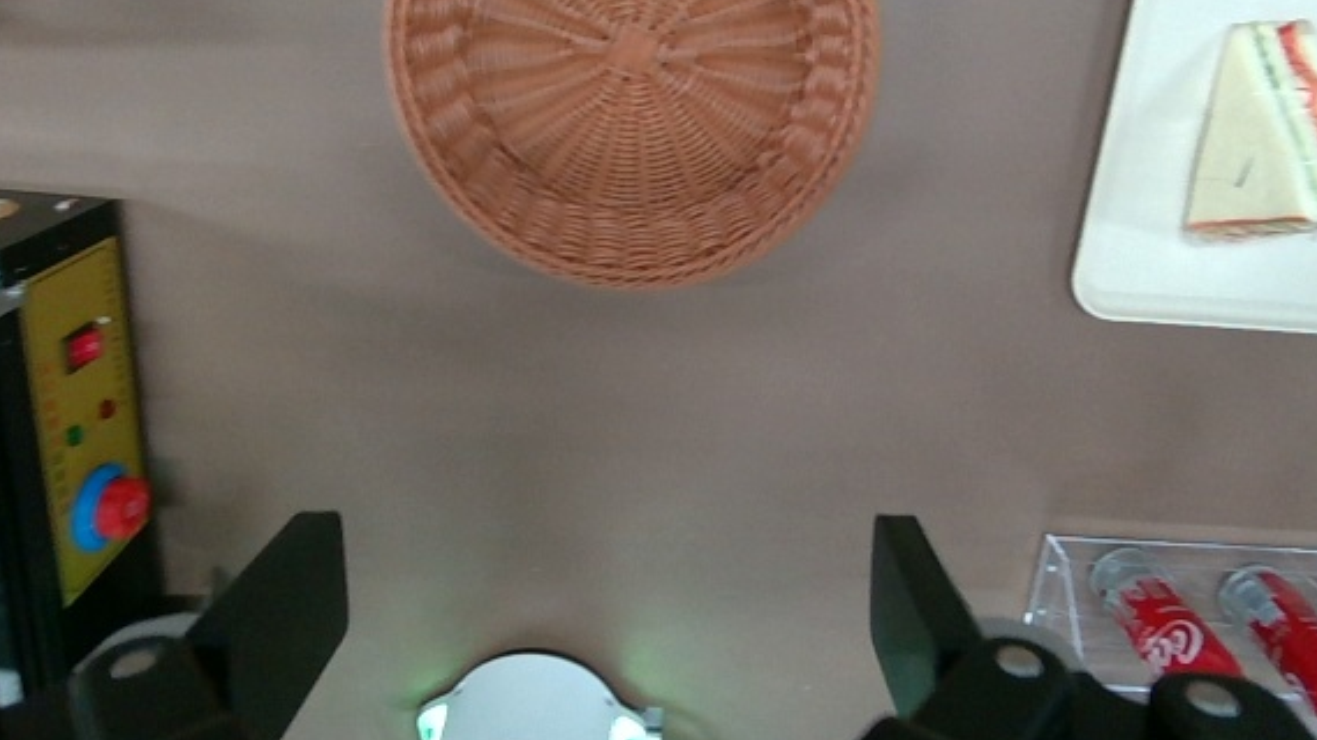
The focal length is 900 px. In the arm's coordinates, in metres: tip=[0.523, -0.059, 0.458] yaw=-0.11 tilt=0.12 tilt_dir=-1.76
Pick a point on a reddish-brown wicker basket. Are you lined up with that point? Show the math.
Reddish-brown wicker basket: pixel (630, 38)
Where the gripper would land: (665, 132)
Error right in the image ≈ -0.021 m
Error up in the image ≈ 0.061 m
Image right, in the arm's axes = (cos(yaw), sin(yaw)) = (cos(-0.11), sin(-0.11)) = (0.994, -0.110)
Image up, in the arm's axes = (-sin(yaw), cos(yaw)) = (0.110, 0.994)
Move = error right × image right + error up × image up = -0.021 × (0.994, -0.110) + 0.061 × (0.110, 0.994) = (-0.014, 0.063) m
Target = tip + move = (0.523, -0.059) + (-0.014, 0.063) = (0.509, 0.004) m
Distance to move = √((-0.014)² + 0.063²) = 0.065 m
Lined up (within 0.02 m)? 0.065 ≥ 0.02, so no
